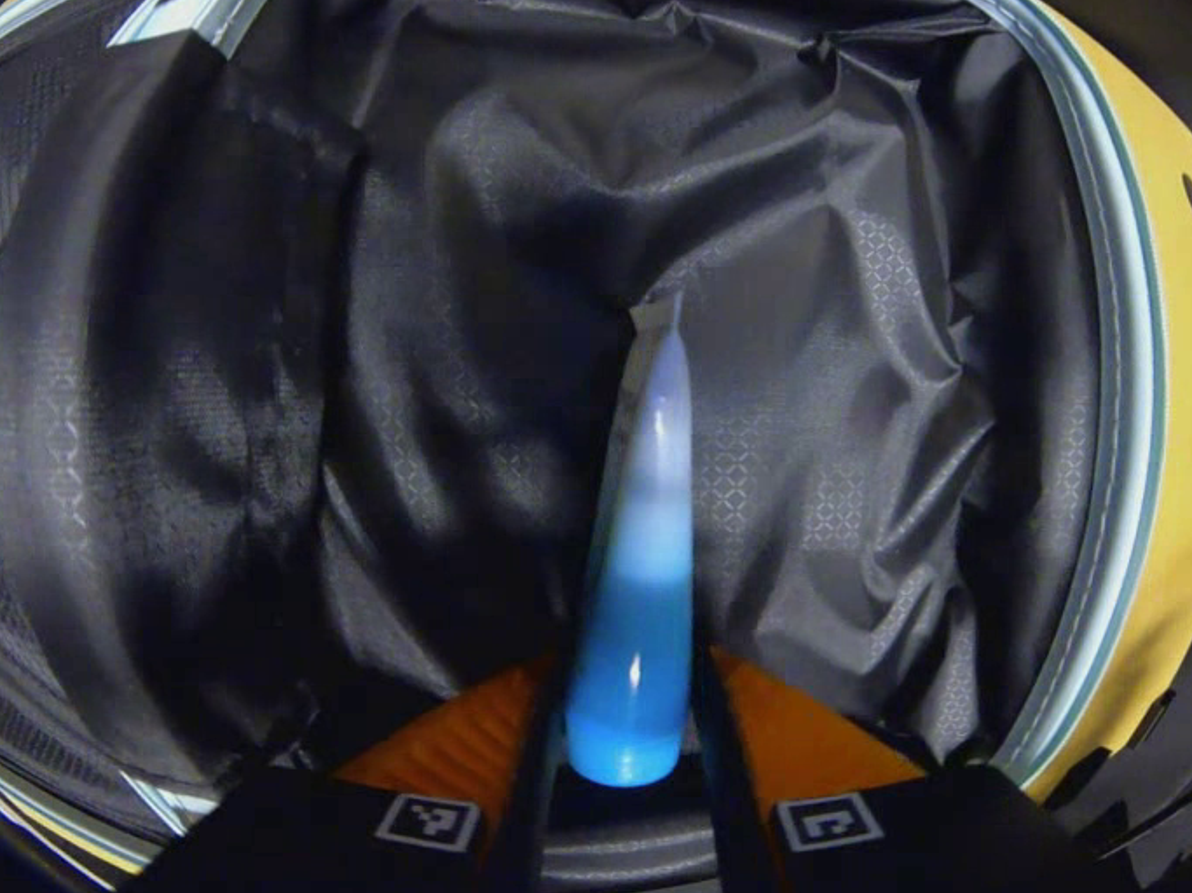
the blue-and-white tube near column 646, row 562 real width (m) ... 0.02
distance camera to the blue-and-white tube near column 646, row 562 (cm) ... 11
